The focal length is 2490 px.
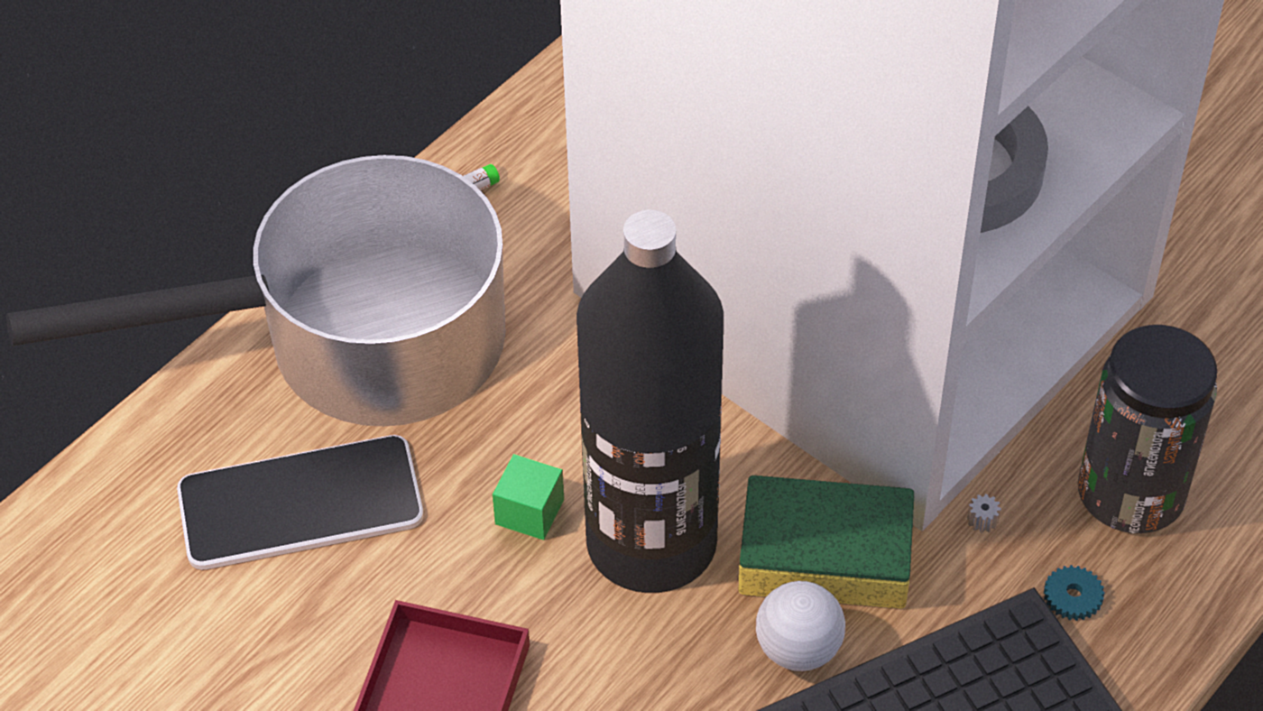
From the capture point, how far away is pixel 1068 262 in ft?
5.868

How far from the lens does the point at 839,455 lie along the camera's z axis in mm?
1678

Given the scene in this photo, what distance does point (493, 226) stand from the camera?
1720 millimetres

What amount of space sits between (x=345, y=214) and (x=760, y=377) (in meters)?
0.330

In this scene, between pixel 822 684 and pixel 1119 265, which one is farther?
pixel 1119 265

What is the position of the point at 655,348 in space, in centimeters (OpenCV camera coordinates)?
(1.4, -0.4, 144.7)

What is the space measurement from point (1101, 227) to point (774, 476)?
1.019 ft

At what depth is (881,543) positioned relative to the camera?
1612 millimetres

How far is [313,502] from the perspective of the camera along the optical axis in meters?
1.674

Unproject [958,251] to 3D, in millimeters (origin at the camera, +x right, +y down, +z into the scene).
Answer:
(190, -60, 1444)

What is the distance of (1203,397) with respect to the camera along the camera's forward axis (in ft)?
5.106

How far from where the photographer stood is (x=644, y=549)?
159.6 cm

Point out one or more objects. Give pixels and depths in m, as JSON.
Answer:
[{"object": "gear", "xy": [1071, 603], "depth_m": 1.620}, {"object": "jar", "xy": [1147, 429], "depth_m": 1.567}]

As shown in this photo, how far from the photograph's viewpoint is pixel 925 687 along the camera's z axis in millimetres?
1573

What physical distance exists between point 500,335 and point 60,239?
119.7 centimetres

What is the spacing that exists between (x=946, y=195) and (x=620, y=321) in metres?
0.201

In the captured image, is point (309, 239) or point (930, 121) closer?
point (930, 121)

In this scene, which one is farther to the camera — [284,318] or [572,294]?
[572,294]
